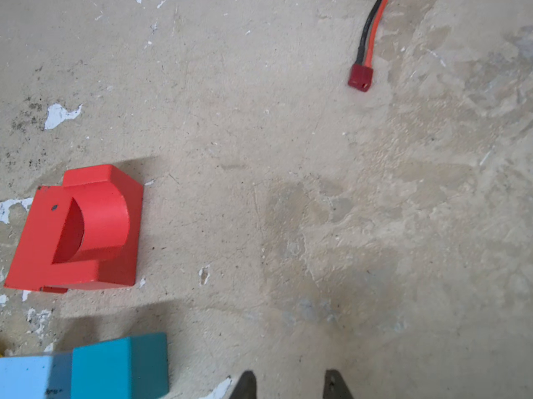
Operator: How wide is the red block @ [77, 248] from the gripper's point of view? In millimetres, please. Number only.
Robot: 70
Operator: Which object, the teal cube @ [119, 381] or the red block @ [77, 248], has more distance to the camera?
Robot: red block
Operator: Give an estimate of the distance between the teal cube @ [119, 381] and the red block @ [77, 248]. In millimetres, please. Number only.
Robot: 93
